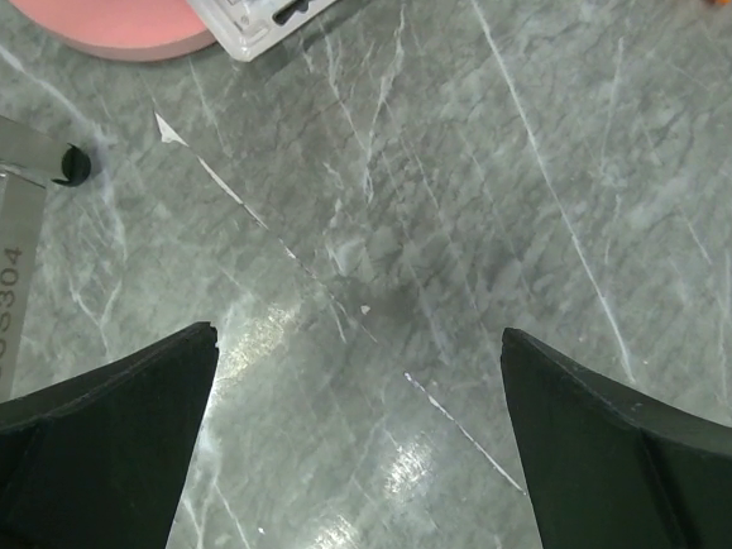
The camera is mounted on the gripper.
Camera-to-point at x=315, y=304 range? around 11.8 inches
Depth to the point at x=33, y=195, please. around 9.5 inches
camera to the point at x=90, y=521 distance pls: around 3.4 inches
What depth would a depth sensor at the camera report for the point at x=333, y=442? around 11.6 inches
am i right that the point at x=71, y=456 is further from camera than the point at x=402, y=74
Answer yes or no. no
